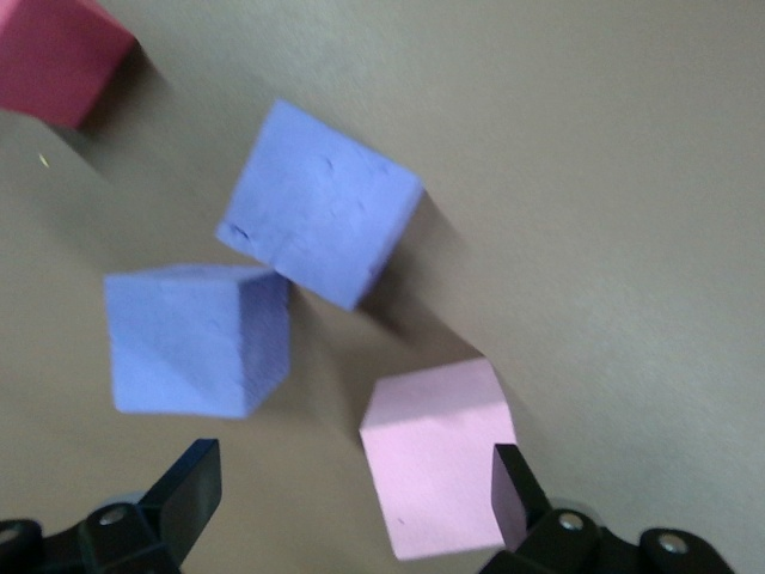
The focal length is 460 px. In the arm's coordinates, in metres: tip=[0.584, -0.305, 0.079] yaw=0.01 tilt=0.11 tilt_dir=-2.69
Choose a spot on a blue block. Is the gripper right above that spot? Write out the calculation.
Blue block: at (323, 208)
Spot straight below the gripper: (365, 439)
Gap right in the image ≈ -0.014 m
Gap up in the image ≈ 0.091 m
Image right, in the arm's axes = (cos(yaw), sin(yaw)) = (cos(0.01), sin(0.01)) = (1.000, 0.010)
Image up, in the arm's axes = (-sin(yaw), cos(yaw)) = (-0.010, 1.000)
Move = gap right × image right + gap up × image up = -0.014 × (1.000, 0.010) + 0.091 × (-0.010, 1.000) = (-0.015, 0.091) m
Goal = tip + move = (0.584, -0.305) + (-0.015, 0.091) = (0.569, -0.214) m
Length of the move = √((-0.015)² + 0.091²) = 0.092 m
Lined up (within 0.02 m)? 0.092 ≥ 0.02, so no
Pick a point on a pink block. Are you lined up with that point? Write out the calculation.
Pink block: at (434, 423)
Spot straight below the gripper: (365, 439)
Gap right in the image ≈ 0.028 m
Gap up in the image ≈ 0.008 m
Image right, in the arm's axes = (cos(yaw), sin(yaw)) = (cos(0.01), sin(0.01)) = (1.000, 0.010)
Image up, in the arm's axes = (-sin(yaw), cos(yaw)) = (-0.010, 1.000)
Move = gap right × image right + gap up × image up = 0.028 × (1.000, 0.010) + 0.008 × (-0.010, 1.000) = (0.028, 0.008) m
Goal = tip + move = (0.584, -0.305) + (0.028, 0.008) = (0.612, -0.297) m
Length of the move = √(0.028² + 0.008²) = 0.029 m
Lined up (within 0.02 m)? 0.029 ≥ 0.02, so no
